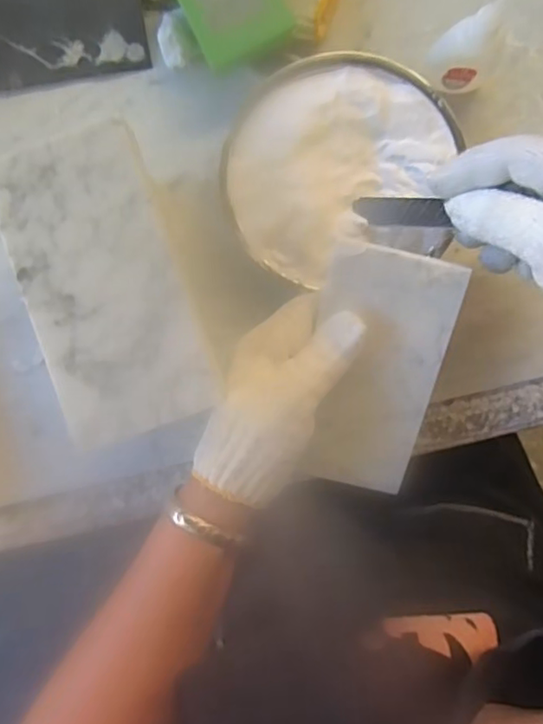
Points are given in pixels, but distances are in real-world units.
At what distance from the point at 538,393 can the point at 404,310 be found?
0.146 m

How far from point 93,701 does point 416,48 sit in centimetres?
43.5

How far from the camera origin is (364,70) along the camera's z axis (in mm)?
349

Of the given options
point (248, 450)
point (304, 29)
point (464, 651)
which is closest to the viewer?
point (464, 651)

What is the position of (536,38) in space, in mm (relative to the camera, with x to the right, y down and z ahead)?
(179, -219, 381)

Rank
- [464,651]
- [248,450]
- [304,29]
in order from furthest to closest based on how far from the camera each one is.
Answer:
[304,29] > [248,450] > [464,651]

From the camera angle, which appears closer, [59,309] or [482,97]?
[59,309]

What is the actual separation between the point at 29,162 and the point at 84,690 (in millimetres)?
276

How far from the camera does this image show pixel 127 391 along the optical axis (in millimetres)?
290

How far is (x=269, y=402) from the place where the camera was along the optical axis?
319mm

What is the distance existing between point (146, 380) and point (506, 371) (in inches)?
10.00

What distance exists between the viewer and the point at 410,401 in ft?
1.167

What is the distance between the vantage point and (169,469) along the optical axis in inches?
16.29

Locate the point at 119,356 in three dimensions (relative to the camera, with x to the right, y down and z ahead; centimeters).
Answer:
(-7.6, -0.3, 28.9)

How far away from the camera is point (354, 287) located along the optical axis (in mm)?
329

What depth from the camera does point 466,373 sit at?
405 mm

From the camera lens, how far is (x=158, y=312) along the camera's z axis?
287mm

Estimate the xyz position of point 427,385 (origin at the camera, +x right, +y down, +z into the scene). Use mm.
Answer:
(93, 14, 350)

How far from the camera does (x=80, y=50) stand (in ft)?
1.248

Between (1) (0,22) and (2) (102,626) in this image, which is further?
(1) (0,22)

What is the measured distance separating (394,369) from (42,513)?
26.8 cm

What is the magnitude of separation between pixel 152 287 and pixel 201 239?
120mm
